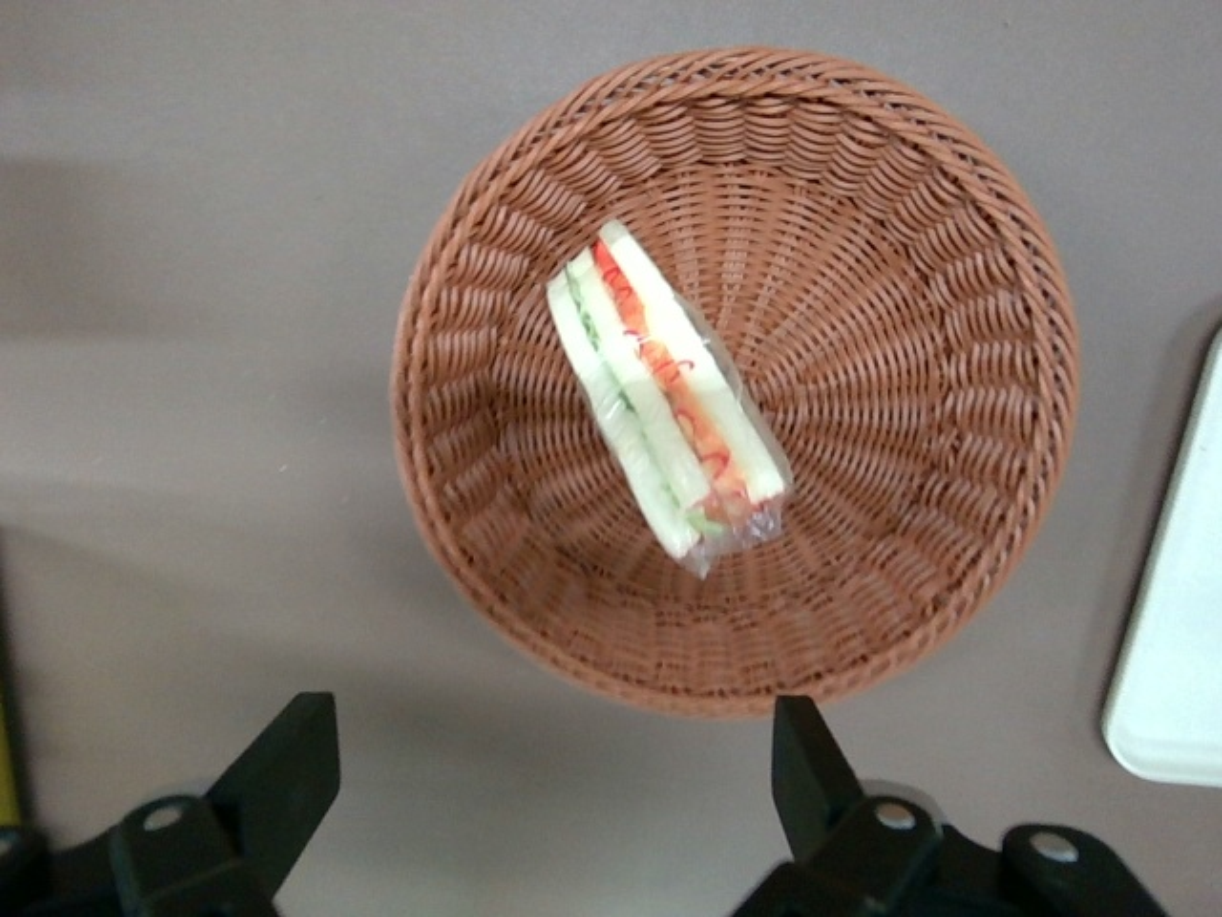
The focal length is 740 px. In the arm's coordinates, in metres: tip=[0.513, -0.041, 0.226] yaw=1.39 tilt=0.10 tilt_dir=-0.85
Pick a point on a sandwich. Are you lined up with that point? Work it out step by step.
Sandwich: at (665, 396)
Spot straight below the gripper: (616, 469)
Gap right in the picture ≈ 0.024 m
Gap up in the picture ≈ 0.049 m
Picture right, in the arm's axes = (cos(yaw), sin(yaw)) = (cos(1.39), sin(1.39)) = (0.180, 0.984)
Picture up, in the arm's axes = (-sin(yaw), cos(yaw)) = (-0.984, 0.180)
Move = gap right × picture right + gap up × picture up = 0.024 × (0.180, 0.984) + 0.049 × (-0.984, 0.180) = (-0.044, 0.032) m
New position = tip + move = (0.513, -0.041) + (-0.044, 0.032) = (0.469, -0.009) m
Distance to move = √((-0.044)² + 0.032²) = 0.054 m
Lined up (within 0.02 m)? 0.054 ≥ 0.02, so no
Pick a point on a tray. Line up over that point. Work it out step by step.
Tray: at (1173, 612)
Spot straight below the gripper: (616, 469)
Gap right in the picture ≈ 0.292 m
Gap up in the picture ≈ -0.082 m
Picture right, in the arm's axes = (cos(yaw), sin(yaw)) = (cos(1.39), sin(1.39)) = (0.180, 0.984)
Picture up, in the arm's axes = (-sin(yaw), cos(yaw)) = (-0.984, 0.180)
Move = gap right × picture right + gap up × picture up = 0.292 × (0.180, 0.984) + (-0.082) × (-0.984, 0.180) = (0.133, 0.273) m
New position = tip + move = (0.513, -0.041) + (0.133, 0.273) = (0.646, 0.232) m
Distance to move = √(0.133² + 0.273²) = 0.304 m
Lined up already (within 0.02 m)? 0.304 ≥ 0.02, so no
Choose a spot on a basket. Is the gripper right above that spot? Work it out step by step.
Basket: at (917, 381)
Spot straight below the gripper: (616, 469)
Gap right in the picture ≈ 0.144 m
Gap up in the picture ≈ 0.043 m
Picture right, in the arm's axes = (cos(yaw), sin(yaw)) = (cos(1.39), sin(1.39)) = (0.180, 0.984)
Picture up, in the arm's axes = (-sin(yaw), cos(yaw)) = (-0.984, 0.180)
Move = gap right × picture right + gap up × picture up = 0.144 × (0.180, 0.984) + 0.043 × (-0.984, 0.180) = (-0.016, 0.149) m
New position = tip + move = (0.513, -0.041) + (-0.016, 0.149) = (0.497, 0.108) m
Distance to move = √((-0.016)² + 0.149²) = 0.150 m
Lined up (within 0.02 m)? 0.150 ≥ 0.02, so no
